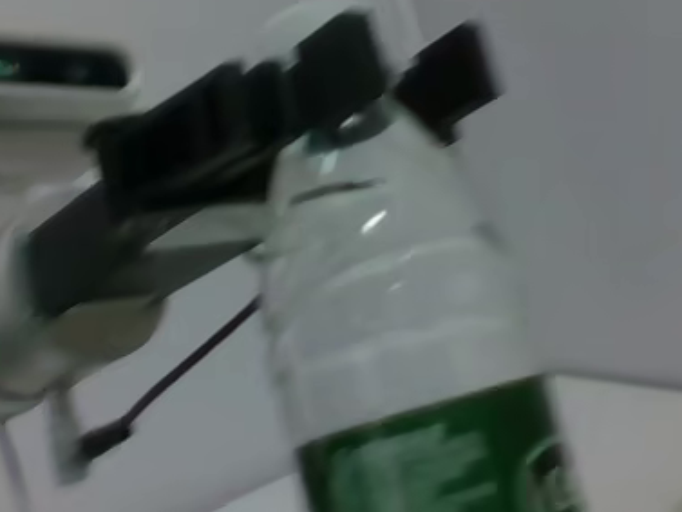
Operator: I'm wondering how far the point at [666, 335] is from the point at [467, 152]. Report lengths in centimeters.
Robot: Approx. 24.1 cm
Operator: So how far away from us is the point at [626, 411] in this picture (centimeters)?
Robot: Approx. 74.4 cm
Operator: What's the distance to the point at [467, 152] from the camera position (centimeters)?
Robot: Approx. 92.8 cm
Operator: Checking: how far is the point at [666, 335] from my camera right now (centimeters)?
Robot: Approx. 77.4 cm
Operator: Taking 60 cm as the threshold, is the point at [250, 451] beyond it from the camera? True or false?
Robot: True
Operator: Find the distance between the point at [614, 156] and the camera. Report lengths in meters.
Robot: Approx. 0.759 m
